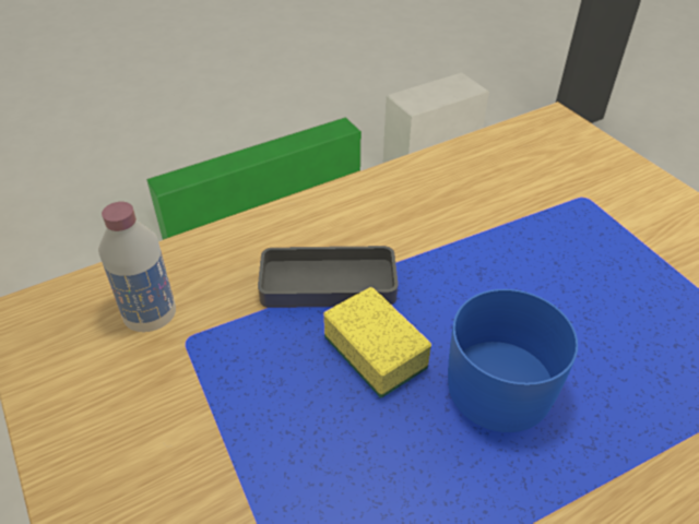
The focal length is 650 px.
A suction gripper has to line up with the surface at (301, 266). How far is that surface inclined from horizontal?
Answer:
Approx. 1 deg
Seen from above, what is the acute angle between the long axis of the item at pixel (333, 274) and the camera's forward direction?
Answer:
Approx. 88 deg
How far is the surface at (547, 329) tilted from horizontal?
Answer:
Approx. 88 deg
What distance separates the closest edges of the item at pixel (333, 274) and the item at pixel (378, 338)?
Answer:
Approx. 0.007 m
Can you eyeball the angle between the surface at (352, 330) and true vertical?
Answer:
Approx. 89 deg
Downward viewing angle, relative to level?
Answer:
Approx. 44 deg
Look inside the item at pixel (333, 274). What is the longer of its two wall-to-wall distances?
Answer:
Approx. 0.151 m
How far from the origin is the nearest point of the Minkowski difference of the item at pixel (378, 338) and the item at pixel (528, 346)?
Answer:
Approx. 0.019 m
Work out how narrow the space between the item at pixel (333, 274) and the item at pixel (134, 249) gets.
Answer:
Approx. 0.095 m
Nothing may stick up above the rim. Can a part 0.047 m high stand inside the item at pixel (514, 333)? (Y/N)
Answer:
Y
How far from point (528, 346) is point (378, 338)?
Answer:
Approx. 0.161 m
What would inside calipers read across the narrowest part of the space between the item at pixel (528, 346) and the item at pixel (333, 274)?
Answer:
Approx. 0.098 m
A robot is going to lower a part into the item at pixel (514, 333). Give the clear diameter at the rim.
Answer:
Approx. 0.111 m
